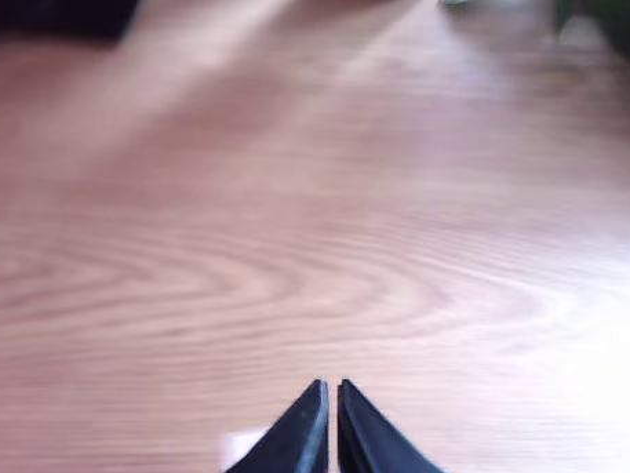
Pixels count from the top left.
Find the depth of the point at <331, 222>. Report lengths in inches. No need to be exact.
It's 12 inches away.

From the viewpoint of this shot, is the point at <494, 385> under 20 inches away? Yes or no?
yes

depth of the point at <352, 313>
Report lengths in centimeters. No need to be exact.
The depth is 27 centimeters.

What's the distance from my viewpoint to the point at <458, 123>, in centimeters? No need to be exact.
It's roughly 33 centimeters from the lens.

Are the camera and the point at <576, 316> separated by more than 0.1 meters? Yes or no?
yes

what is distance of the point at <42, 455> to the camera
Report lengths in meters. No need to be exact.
Looks like 0.24 meters.

